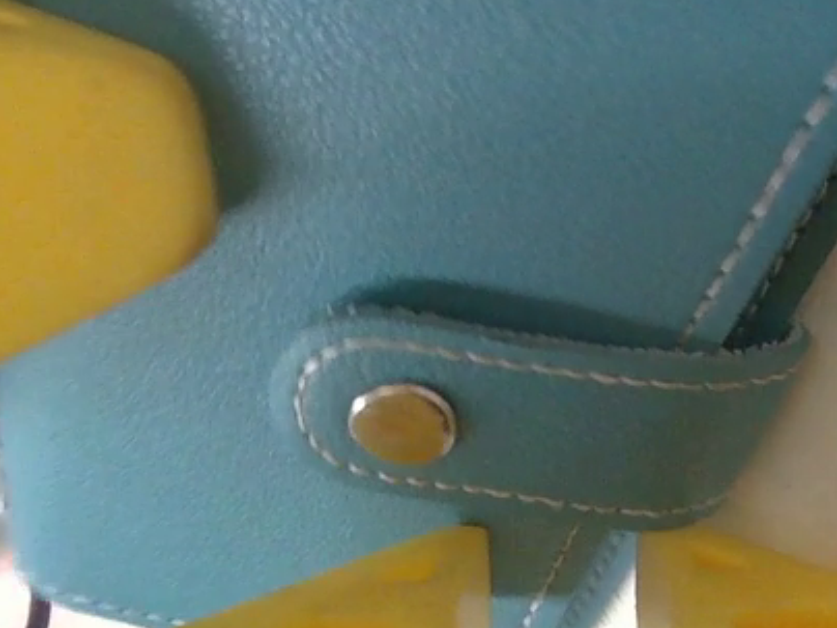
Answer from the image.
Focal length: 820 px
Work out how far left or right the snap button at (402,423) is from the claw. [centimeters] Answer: 1.4 centimeters to the left
